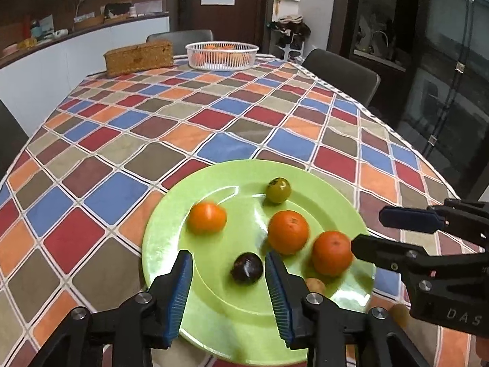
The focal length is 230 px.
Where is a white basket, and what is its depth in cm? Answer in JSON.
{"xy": [228, 55], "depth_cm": 62.0}
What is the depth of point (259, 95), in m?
0.489
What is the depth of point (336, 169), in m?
0.304
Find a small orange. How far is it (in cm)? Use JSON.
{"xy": [289, 232], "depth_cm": 18.4}
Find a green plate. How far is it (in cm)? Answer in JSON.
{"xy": [228, 319], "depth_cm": 15.3}
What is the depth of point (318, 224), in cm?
22.7
